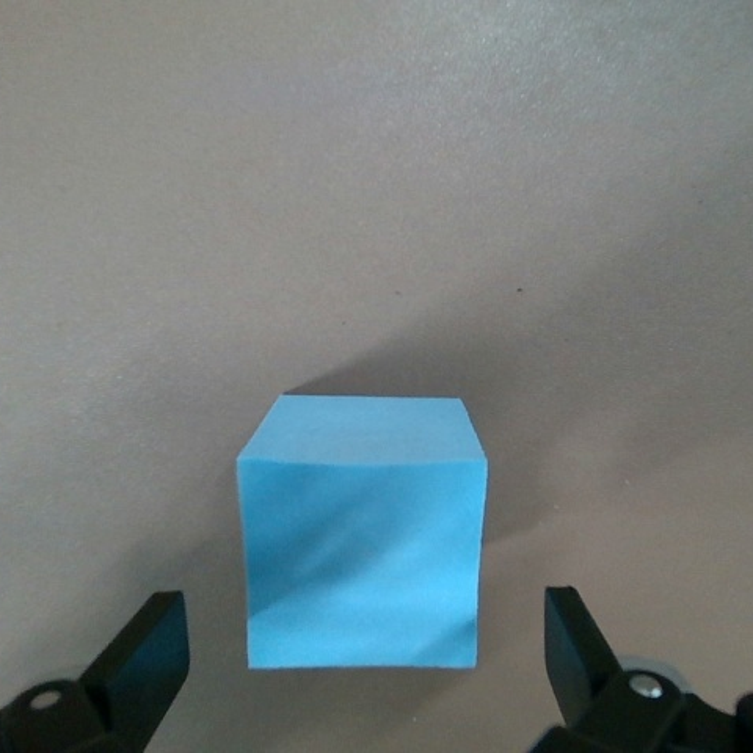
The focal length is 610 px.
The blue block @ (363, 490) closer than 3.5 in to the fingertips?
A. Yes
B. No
A
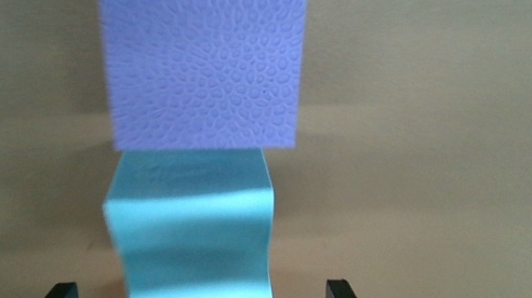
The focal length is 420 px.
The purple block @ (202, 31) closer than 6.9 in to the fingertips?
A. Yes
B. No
A
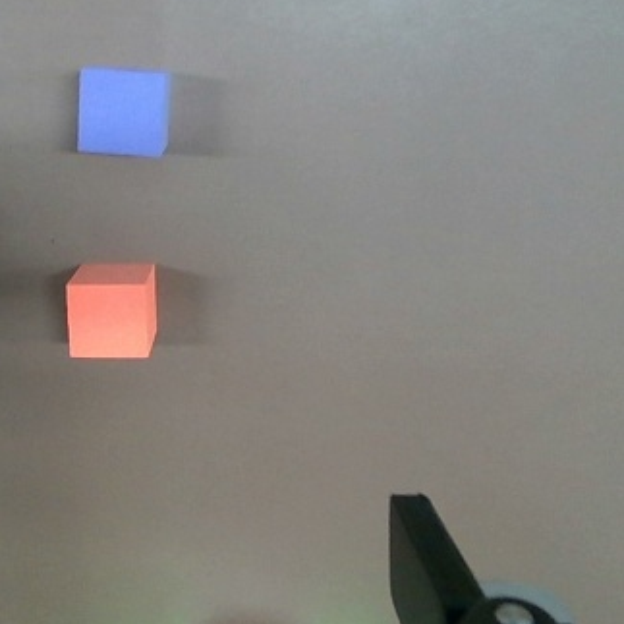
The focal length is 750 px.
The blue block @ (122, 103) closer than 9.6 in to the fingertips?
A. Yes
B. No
B
